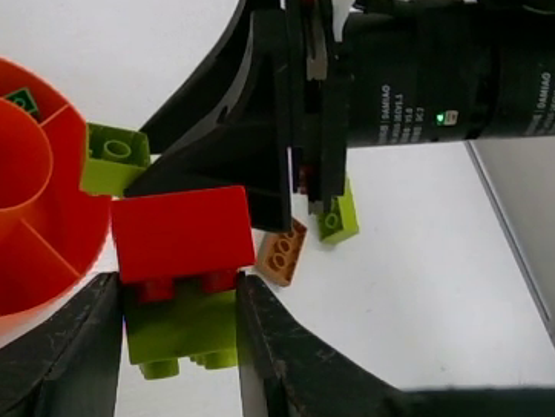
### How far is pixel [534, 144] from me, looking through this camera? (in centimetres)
83.6 centimetres.

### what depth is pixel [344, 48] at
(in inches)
9.0 inches.

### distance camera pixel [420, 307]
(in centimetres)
61.5 centimetres.

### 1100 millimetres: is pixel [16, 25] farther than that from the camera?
No.

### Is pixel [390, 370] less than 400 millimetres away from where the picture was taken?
No.

